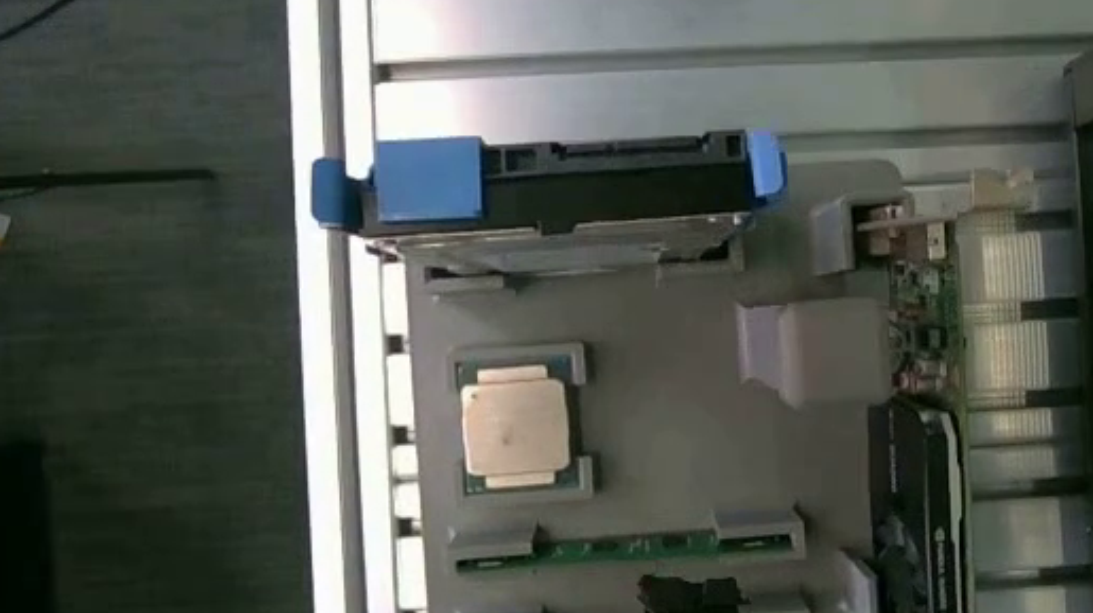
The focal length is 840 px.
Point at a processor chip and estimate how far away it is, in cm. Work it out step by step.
Location: (516, 429)
Edge pixels: (510, 365), (521, 483)
Size in pixels = sqrt((521 - 510)^2 + (483 - 365)^2) = 119 px
True size ≈ 4.9 cm
Depth = focal length * true size / size in pixels = 840 * 4.9 / 119 = 34.6 cm
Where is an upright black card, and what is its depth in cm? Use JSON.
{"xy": [922, 522], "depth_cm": 29.1}
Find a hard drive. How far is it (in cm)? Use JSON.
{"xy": [559, 185], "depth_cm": 21.3}
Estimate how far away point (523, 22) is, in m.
0.370
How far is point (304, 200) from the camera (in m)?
0.365
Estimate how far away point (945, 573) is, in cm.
28.9
